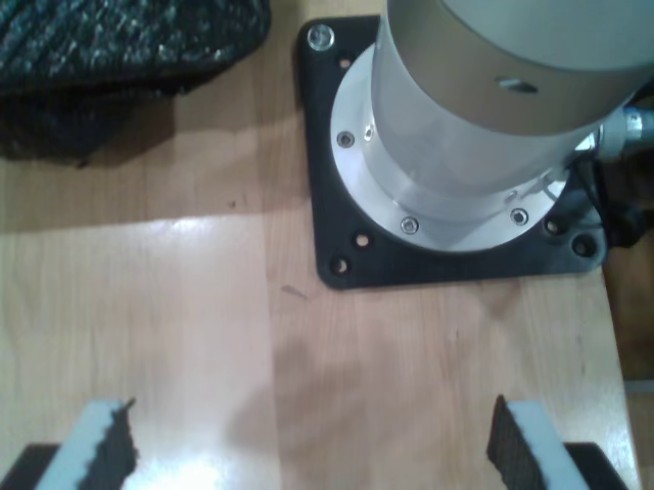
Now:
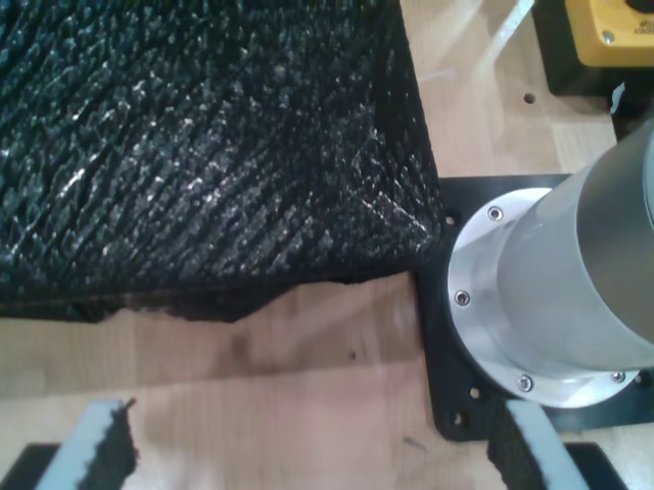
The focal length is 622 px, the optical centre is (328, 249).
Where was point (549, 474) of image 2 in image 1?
on the gripper
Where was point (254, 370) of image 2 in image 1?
[127, 218]
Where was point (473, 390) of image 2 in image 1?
[361, 237]
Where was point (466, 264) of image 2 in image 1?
[354, 106]
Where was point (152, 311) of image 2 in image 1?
[20, 160]
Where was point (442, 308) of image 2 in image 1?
[327, 152]
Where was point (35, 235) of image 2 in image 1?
out of view
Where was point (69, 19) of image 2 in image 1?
out of view
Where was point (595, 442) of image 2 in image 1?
[493, 289]
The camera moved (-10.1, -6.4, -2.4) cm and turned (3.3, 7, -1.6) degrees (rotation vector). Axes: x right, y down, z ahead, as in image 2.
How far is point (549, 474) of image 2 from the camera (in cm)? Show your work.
In image 1: it moves with the camera, so can't triangulate
Depth by eye: about 10.4 cm
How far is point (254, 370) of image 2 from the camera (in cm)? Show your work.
In image 1: (127, 218)
Lens distortion: small
Without the rotation = (127, 218) rotated by (-3.3, -7, 1.6) degrees = (40, 246)
Disparity in x = 40 - 254 = -214 px
Pixels from centre = 40 - 328 = -288 px
Depth = (focal length * move right - pixels from centre * move ahead) / disparity = (622 * (-10.1) - (-288) * (-2.4)) / (-214) = (-6282.2 - 691.2) / (-214) = -6973.4 / (-214) = 32.6 cm
